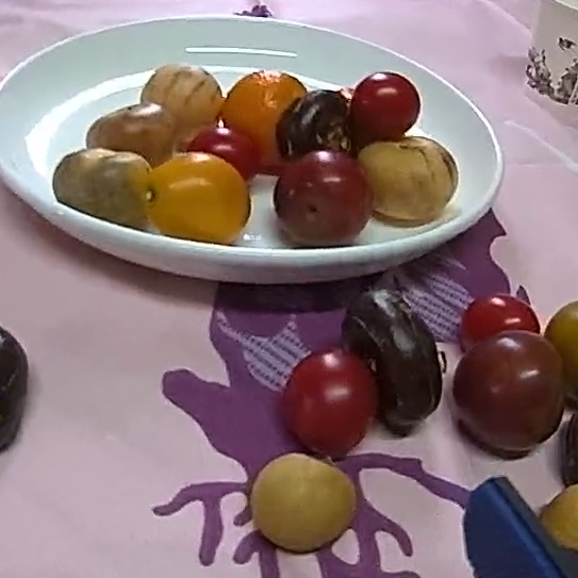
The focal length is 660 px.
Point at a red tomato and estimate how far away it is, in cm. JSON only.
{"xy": [330, 399], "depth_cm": 19.1}
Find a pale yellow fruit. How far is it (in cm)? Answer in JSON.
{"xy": [301, 502], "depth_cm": 16.7}
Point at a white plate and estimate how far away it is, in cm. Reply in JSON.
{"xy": [14, 133], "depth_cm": 30.2}
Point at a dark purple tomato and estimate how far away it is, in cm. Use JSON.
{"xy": [509, 391], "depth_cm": 18.5}
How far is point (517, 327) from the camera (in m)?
0.217
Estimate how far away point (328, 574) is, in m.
0.171
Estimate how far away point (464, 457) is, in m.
0.201
